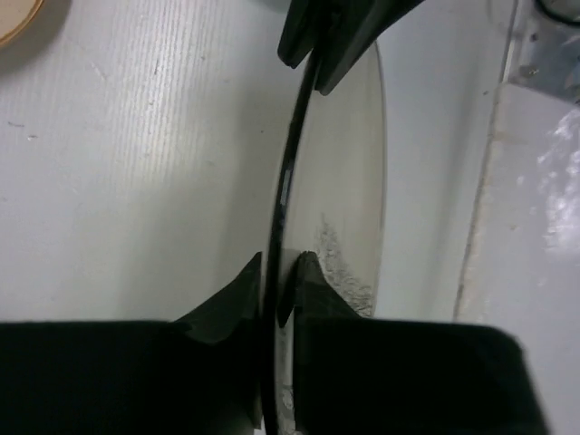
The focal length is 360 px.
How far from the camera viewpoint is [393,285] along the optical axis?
0.963ft

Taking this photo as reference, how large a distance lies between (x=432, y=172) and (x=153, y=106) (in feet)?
0.715

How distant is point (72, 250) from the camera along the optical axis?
21.2 cm

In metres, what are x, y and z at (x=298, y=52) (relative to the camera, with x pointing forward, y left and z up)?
(0.112, -0.002, 0.054)

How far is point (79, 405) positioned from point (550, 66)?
1.327 ft

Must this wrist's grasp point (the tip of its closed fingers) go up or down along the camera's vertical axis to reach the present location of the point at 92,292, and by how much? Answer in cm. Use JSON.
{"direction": "down", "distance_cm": 2.7}

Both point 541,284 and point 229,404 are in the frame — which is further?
point 541,284

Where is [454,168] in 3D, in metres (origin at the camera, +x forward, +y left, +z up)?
(0.300, -0.138, 0.046)

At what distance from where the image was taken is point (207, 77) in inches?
8.92

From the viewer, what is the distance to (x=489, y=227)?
31.1cm

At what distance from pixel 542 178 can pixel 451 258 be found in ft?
0.386

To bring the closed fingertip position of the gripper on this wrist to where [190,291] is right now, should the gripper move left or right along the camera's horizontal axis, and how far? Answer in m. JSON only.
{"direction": "left", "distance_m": 0.063}

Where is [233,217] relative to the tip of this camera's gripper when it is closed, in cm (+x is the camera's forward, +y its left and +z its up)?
(9.3, 3.4, 1.9)

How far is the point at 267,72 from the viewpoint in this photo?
0.239m

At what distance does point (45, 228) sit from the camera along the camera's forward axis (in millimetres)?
206

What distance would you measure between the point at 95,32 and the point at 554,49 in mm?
363

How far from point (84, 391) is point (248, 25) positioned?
24.7 cm

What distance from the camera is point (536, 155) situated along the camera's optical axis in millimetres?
320

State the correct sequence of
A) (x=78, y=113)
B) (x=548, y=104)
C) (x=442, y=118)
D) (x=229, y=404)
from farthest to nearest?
1. (x=548, y=104)
2. (x=442, y=118)
3. (x=78, y=113)
4. (x=229, y=404)

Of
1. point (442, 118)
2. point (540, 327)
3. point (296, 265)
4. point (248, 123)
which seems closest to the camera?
point (296, 265)

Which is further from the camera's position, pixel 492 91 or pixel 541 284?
pixel 541 284

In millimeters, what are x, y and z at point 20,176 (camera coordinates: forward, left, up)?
(199, 155, 26)

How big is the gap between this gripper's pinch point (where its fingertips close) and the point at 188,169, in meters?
0.113

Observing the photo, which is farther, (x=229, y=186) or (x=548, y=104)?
(x=548, y=104)

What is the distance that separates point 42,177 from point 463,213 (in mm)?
314

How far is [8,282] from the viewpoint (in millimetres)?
203

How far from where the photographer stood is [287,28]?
0.109 m
